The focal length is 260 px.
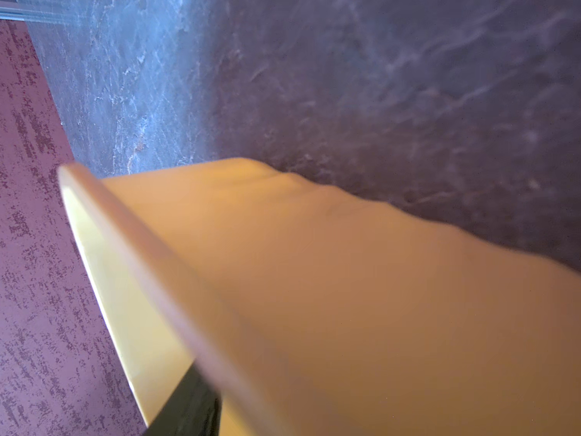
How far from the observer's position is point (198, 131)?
0.137 meters

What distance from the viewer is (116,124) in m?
0.226

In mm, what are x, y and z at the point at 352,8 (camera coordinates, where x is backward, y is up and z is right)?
(-68, 52, 16)

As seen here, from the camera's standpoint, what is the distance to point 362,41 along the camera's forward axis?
7.0 cm

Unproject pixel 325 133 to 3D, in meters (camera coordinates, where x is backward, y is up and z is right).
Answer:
(-0.086, 0.026, 0.011)

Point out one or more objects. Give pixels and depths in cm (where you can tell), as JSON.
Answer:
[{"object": "bench", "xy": [388, 80], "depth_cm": 6.9}, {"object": "storage box", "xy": [347, 302]}]

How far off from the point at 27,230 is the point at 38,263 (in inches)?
2.41

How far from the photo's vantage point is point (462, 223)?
69 millimetres

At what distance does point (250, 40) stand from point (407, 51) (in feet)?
0.188

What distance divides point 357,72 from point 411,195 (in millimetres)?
35

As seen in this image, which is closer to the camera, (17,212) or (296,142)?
(296,142)

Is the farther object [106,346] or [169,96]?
[106,346]

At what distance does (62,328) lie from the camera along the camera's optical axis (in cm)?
50.0

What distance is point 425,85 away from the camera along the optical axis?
6.4 cm

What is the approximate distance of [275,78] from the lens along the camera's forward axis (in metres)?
0.092

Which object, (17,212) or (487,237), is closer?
(487,237)

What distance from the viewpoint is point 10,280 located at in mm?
437

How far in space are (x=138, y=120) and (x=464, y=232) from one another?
21.3 centimetres
